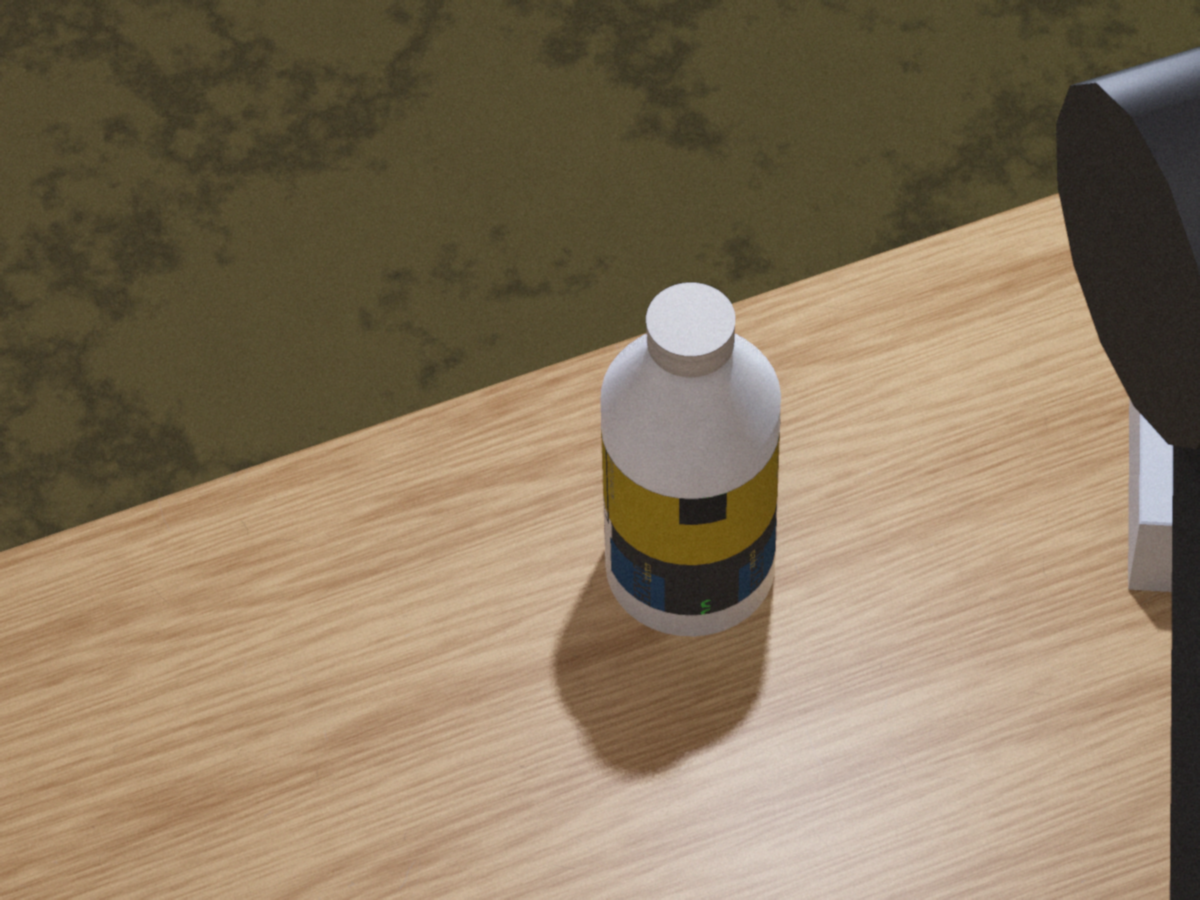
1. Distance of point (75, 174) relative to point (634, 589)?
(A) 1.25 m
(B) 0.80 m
A
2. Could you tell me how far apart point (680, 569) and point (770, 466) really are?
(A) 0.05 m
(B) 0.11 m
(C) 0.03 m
A
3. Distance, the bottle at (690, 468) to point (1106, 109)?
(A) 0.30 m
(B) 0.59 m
B
